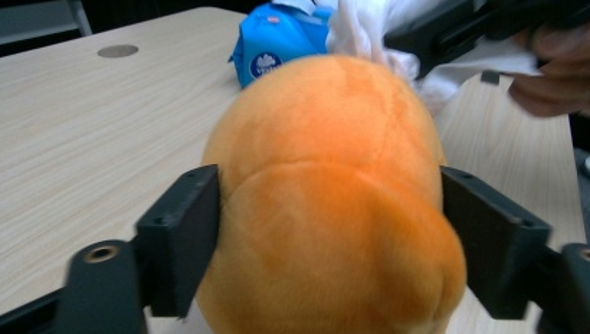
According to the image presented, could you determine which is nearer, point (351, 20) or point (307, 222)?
point (307, 222)

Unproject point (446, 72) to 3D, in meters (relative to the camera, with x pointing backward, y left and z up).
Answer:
(-0.135, -0.066, 0.041)

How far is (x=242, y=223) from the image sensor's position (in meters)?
0.08

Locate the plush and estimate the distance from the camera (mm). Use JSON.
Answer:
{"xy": [330, 200], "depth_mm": 72}

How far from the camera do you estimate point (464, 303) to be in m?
0.17

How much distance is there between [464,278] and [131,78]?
38.2 cm

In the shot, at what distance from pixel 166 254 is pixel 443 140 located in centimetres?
28.0

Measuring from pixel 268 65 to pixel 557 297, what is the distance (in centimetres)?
29.1

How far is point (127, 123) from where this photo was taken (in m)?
0.28

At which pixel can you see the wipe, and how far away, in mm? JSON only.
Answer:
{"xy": [366, 19], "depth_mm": 121}

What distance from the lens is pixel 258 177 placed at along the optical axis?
80 mm

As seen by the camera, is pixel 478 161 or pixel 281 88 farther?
pixel 478 161

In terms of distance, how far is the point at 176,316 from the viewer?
0.07 meters

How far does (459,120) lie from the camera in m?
0.32

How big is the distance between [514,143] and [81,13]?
80.76 inches

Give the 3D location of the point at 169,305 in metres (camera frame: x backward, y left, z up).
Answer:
(-0.067, 0.027, -0.030)

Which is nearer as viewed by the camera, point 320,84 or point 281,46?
point 320,84

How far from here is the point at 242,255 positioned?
0.08 m

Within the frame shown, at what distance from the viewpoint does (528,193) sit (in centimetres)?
23.7
